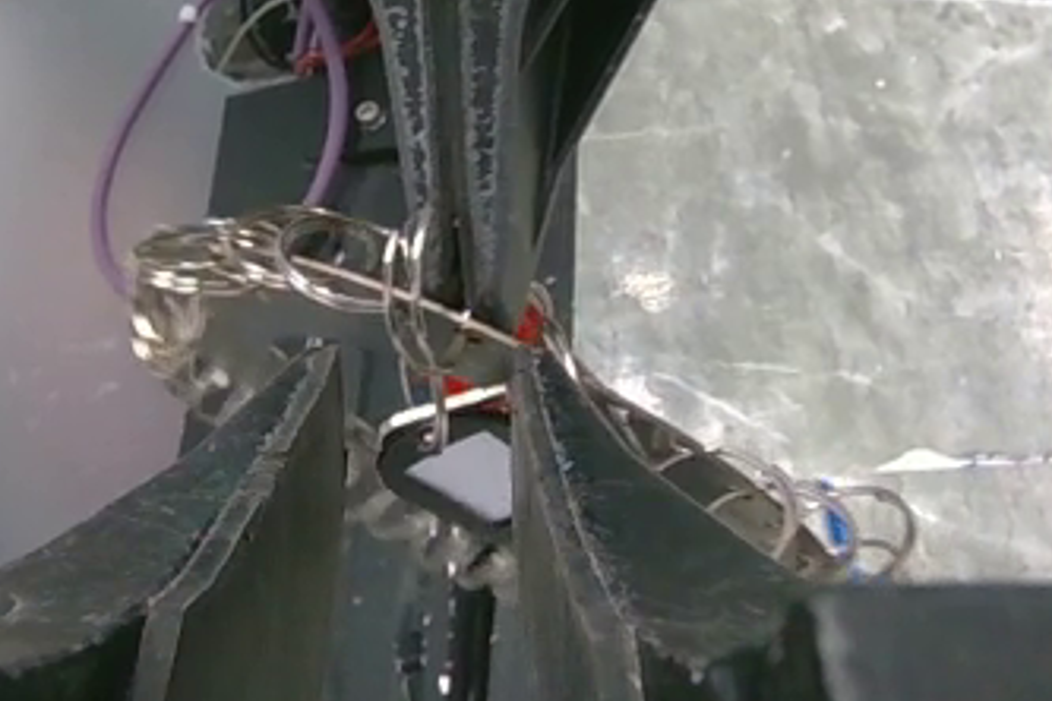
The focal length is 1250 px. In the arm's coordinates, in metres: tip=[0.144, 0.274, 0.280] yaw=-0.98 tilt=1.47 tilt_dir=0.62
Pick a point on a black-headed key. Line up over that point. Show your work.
Black-headed key: at (456, 475)
Where the gripper would land: (488, 450)
Offset right in the image ≈ -0.006 m
Offset up in the image ≈ -0.002 m
Image right, in the arm's axes = (cos(yaw), sin(yaw)) = (cos(-0.98), sin(-0.98)) = (0.557, -0.830)
Image up, in the arm's axes = (-sin(yaw), cos(yaw)) = (0.830, 0.557)
Move = offset right · image right + offset up · image up = -0.006 · (0.557, -0.830) + (-0.002) · (0.830, 0.557) = (-0.005, 0.004) m
New position = tip + move = (0.144, 0.274) + (-0.005, 0.004) = (0.139, 0.278) m
Length of the move = √((-0.005)² + 0.004²) = 0.006 m
Lined up to begin with (within 0.02 m)? 0.006 < 0.02, so yes
